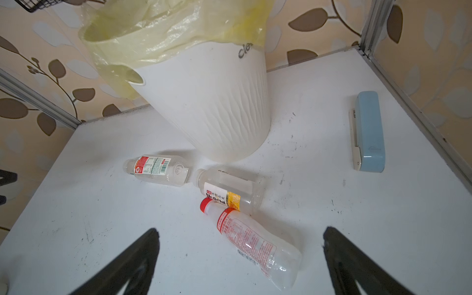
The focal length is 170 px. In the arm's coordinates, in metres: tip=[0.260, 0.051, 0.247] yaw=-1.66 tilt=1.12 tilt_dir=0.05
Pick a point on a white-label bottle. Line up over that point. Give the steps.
White-label bottle: pixel (263, 248)
Where the gripper would land: (272, 257)
Error right in the picture ≈ -0.012 m
Error up in the picture ≈ 0.011 m
Picture right, in the arm's axes = (cos(yaw), sin(yaw)) = (cos(-1.66), sin(-1.66)) = (-0.089, -0.996)
Picture up, in the arm's axes = (-sin(yaw), cos(yaw)) = (0.996, -0.089)
Move = error right * picture right + error up * picture up = -0.012 * (-0.089, -0.996) + 0.011 * (0.996, -0.089) = (0.012, 0.011) m
Goal = tip + move = (0.260, 0.051) + (0.012, 0.011) = (0.272, 0.062) m
Length of the move = sqrt(0.012^2 + 0.011^2) = 0.016 m
Lined up before moving (within 0.02 m)? 0.016 < 0.02, so yes
